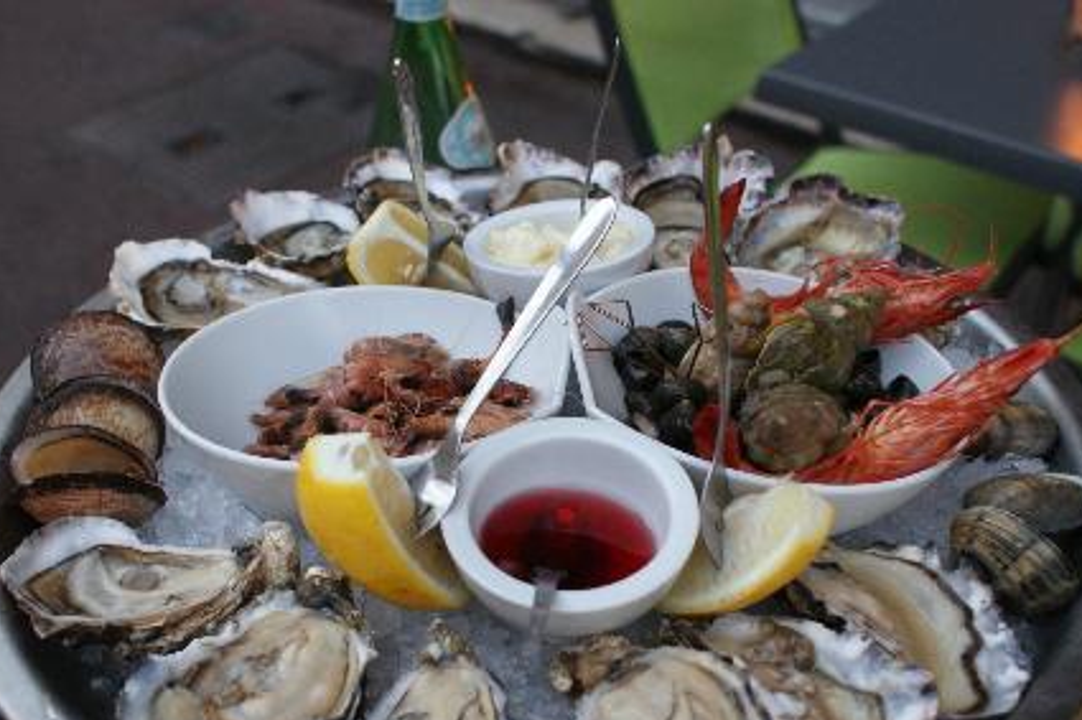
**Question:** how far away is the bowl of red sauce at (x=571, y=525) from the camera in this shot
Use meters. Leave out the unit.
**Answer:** 0.514

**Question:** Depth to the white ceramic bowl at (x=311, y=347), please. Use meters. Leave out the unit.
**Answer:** 0.594

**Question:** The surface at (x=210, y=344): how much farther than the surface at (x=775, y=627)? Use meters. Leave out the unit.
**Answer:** 0.079

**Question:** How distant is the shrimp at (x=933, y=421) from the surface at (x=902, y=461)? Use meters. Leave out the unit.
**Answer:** 0.017

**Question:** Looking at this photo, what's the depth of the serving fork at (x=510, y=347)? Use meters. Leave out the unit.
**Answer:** 0.522

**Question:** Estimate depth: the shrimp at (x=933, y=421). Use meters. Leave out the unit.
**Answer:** 0.521

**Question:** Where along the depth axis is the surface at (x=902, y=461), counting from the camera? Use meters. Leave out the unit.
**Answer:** 0.521

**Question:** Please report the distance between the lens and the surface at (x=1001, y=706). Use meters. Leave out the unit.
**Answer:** 0.471

